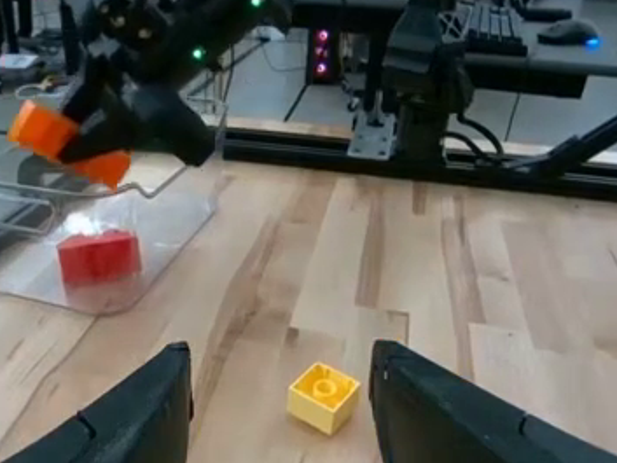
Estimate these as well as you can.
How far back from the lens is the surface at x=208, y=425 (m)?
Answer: 0.326 metres
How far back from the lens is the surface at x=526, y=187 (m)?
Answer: 0.682 metres
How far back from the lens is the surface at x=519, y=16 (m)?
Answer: 1.368 metres
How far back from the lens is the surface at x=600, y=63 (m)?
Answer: 1.054 metres
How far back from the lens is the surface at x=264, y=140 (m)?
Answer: 0.747 metres
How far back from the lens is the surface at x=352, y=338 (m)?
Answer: 0.415 metres
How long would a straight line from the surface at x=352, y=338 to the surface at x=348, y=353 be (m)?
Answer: 0.019 metres
